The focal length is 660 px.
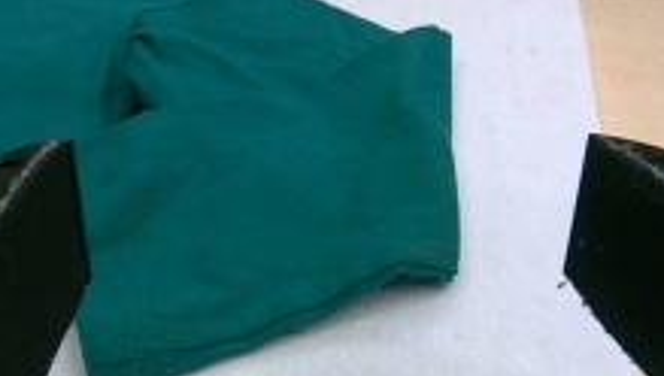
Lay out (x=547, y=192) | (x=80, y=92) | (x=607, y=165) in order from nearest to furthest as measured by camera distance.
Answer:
(x=607, y=165)
(x=547, y=192)
(x=80, y=92)

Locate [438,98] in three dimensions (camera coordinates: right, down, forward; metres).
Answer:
(0.037, -0.032, 0.242)

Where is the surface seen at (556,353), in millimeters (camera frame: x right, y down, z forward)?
(55, 41, 166)

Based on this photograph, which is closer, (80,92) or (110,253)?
(110,253)

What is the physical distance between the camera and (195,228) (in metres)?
0.192

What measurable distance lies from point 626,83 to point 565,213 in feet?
0.499

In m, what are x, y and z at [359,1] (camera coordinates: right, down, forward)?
(0.014, -0.100, 0.359)

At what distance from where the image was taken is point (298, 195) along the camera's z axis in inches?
8.05

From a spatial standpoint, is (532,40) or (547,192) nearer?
(547,192)

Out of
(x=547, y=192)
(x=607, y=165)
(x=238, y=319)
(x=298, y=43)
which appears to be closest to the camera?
(x=607, y=165)

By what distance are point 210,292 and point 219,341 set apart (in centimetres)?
1.7

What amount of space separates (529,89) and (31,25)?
0.766ft

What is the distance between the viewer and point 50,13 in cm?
32.7

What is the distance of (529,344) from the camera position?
168 millimetres

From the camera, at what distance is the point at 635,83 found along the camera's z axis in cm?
33.4

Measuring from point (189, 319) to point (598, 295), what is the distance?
96mm

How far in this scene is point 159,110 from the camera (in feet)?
0.757

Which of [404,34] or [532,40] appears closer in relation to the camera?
[404,34]

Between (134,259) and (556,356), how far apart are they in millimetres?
114

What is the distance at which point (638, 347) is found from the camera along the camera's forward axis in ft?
0.324

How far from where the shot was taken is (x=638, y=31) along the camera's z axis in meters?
0.387

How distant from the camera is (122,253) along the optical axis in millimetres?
184

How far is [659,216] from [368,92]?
16.3 centimetres
